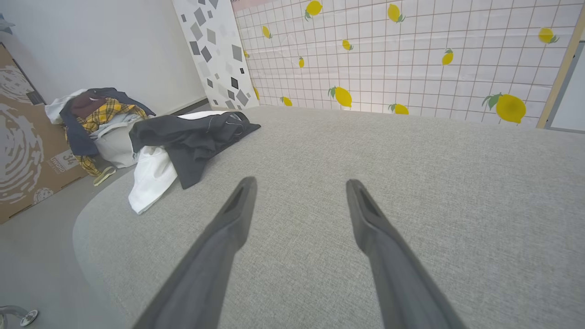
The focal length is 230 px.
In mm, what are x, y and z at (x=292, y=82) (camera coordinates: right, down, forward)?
(-3, -403, 1139)

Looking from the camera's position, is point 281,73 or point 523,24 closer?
point 523,24

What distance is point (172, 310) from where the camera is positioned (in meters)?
0.053

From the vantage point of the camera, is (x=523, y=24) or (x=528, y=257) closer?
(x=528, y=257)

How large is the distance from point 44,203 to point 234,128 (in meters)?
1.568

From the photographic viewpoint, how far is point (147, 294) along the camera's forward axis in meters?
0.236

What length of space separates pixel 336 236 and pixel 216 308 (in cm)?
17.6

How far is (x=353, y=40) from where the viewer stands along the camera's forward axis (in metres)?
0.867

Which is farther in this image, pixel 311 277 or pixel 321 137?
pixel 321 137

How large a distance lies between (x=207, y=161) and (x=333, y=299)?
0.990 ft

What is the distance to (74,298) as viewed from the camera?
66.7 cm

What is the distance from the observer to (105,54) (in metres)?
1.468

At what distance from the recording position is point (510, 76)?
65.6 centimetres

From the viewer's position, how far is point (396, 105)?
90.6 cm

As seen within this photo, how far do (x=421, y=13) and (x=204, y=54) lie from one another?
122.2 cm

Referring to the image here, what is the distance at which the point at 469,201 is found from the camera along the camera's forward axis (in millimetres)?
224

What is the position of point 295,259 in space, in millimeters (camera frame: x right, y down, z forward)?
(2, 93, 215)

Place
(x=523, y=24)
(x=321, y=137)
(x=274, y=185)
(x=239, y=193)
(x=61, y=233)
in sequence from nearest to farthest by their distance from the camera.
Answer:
1. (x=239, y=193)
2. (x=274, y=185)
3. (x=321, y=137)
4. (x=523, y=24)
5. (x=61, y=233)

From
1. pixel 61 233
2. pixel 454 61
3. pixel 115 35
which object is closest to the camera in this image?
pixel 454 61

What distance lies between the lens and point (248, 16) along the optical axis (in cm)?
107.8

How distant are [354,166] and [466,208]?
0.424ft

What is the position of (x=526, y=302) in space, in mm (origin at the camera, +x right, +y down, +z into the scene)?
(164, 98, 149)

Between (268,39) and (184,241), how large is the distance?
107.2 cm
